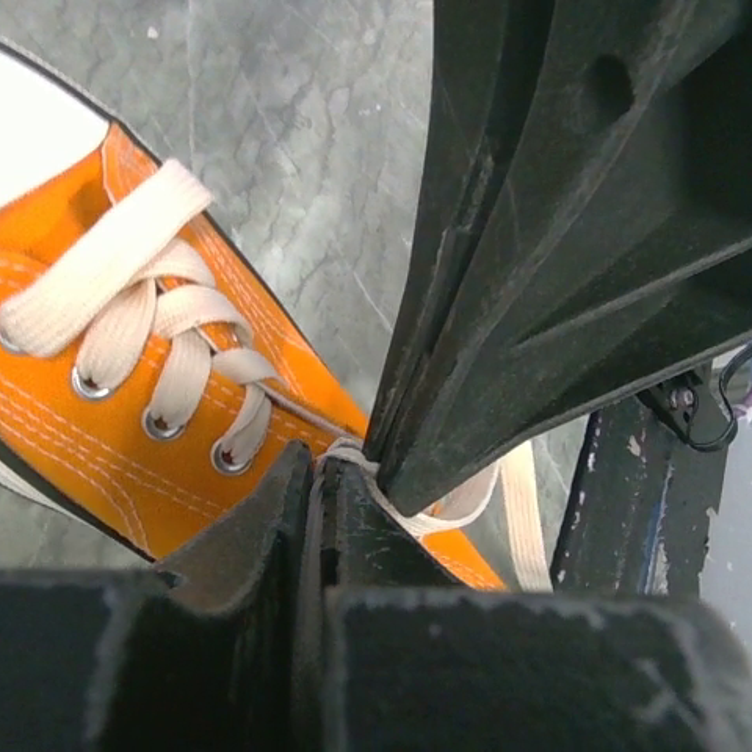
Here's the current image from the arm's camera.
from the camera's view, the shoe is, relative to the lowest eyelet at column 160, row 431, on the left.
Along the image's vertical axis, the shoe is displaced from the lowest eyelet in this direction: up.
